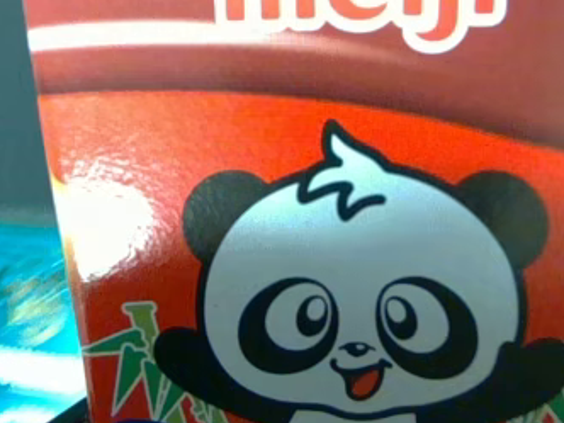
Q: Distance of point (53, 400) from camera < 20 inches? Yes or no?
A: yes
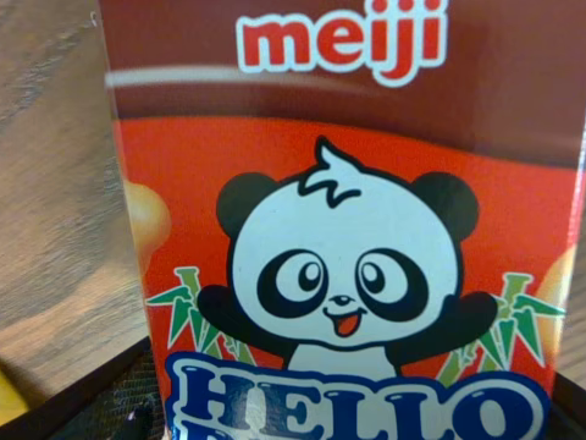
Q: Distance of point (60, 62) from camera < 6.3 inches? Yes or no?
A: yes
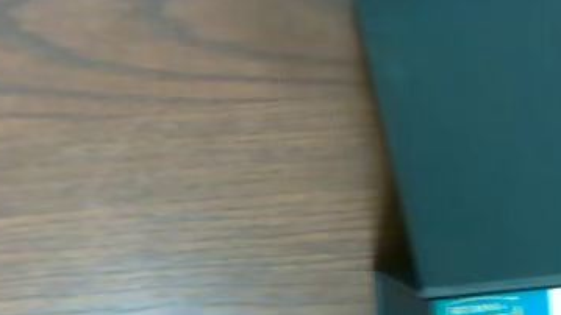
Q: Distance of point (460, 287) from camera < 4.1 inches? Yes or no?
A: no
